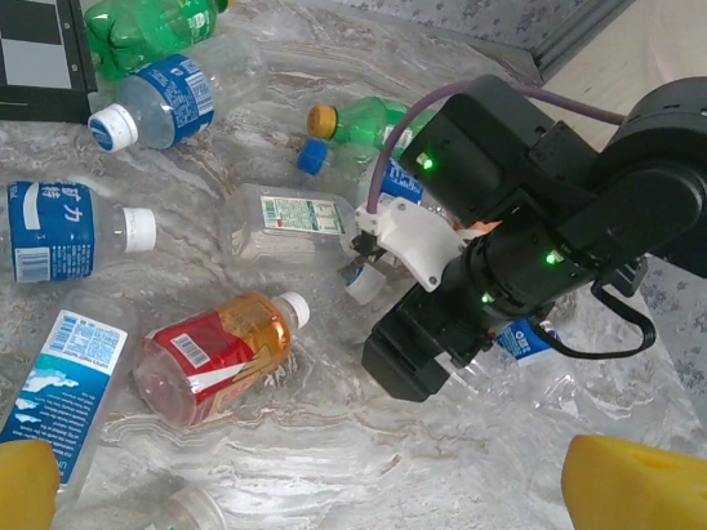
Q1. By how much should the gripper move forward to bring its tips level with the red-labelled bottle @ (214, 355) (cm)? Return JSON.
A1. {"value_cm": 19.0}

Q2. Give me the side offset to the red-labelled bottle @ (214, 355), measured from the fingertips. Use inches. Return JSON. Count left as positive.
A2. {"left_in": 2.2}

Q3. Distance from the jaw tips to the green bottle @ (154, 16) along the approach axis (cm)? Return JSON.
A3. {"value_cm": 38.6}

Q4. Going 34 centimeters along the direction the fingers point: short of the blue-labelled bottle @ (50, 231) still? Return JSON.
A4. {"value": false}

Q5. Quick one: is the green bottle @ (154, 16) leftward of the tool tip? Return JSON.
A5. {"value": true}

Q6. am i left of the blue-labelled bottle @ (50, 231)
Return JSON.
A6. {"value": false}

